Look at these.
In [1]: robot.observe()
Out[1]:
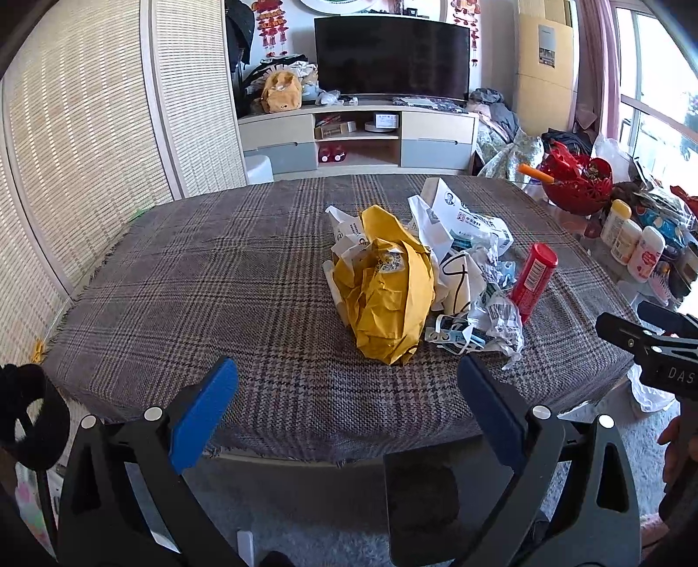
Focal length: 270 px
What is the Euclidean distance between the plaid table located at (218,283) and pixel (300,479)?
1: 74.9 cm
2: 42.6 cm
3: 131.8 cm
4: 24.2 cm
2
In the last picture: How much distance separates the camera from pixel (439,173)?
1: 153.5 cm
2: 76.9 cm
1
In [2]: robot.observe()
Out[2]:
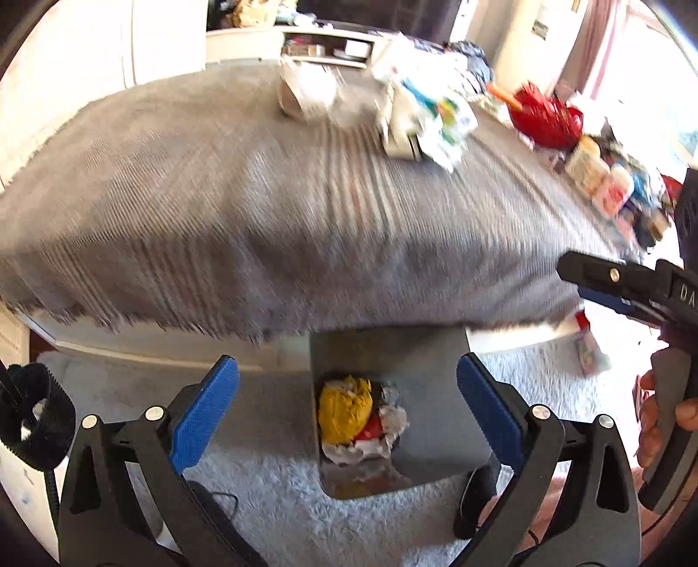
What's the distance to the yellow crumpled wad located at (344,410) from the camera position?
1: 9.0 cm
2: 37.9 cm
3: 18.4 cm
2
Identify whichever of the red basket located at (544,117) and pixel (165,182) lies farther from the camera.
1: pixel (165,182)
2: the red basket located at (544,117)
2
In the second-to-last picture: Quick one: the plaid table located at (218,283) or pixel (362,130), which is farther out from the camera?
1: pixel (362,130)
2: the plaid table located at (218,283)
1
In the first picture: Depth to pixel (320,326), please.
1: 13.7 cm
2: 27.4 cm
2
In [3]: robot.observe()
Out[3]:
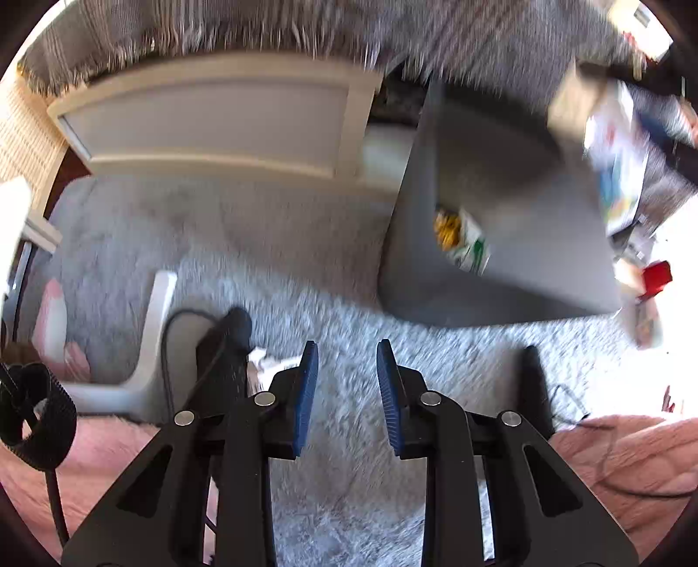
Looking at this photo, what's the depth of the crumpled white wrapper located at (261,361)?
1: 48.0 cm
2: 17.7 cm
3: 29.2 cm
3
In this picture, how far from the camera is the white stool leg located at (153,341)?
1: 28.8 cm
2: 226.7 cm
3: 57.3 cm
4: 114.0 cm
1
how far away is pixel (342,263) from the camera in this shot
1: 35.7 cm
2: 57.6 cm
1
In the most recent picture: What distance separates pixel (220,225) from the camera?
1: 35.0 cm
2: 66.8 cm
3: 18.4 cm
1
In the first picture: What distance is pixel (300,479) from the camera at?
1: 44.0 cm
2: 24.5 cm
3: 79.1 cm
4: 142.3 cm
1
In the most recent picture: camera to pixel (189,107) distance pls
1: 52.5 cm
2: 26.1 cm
2
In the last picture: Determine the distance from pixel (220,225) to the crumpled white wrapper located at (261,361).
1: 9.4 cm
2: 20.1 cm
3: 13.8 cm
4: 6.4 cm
2
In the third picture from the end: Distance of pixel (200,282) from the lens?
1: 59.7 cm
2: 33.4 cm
2
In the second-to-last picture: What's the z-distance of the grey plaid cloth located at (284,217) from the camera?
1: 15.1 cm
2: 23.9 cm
1
